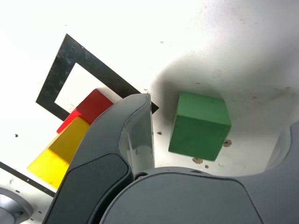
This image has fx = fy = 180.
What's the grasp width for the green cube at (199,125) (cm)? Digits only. 4.1
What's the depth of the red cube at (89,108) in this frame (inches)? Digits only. 6.4
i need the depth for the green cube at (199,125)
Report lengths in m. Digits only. 0.135
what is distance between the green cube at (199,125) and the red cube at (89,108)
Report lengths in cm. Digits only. 9.5
